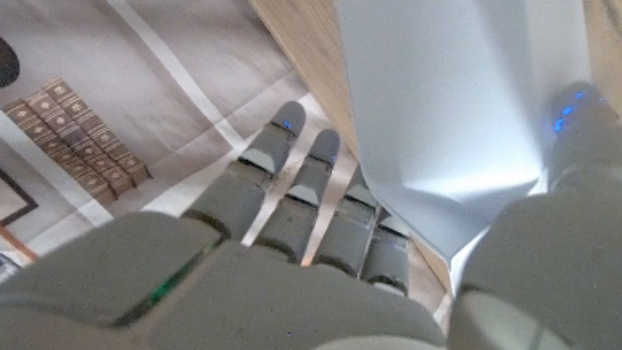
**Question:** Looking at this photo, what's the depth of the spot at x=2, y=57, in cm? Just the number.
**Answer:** 42.1

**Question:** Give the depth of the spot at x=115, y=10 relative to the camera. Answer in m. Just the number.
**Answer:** 0.458

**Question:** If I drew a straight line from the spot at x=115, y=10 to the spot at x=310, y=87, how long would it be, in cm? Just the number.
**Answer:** 23.3

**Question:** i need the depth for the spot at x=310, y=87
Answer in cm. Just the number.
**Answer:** 51.6

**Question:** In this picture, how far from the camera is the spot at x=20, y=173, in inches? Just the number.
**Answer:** 16.0

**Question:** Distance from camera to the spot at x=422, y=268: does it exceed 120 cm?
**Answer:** nope

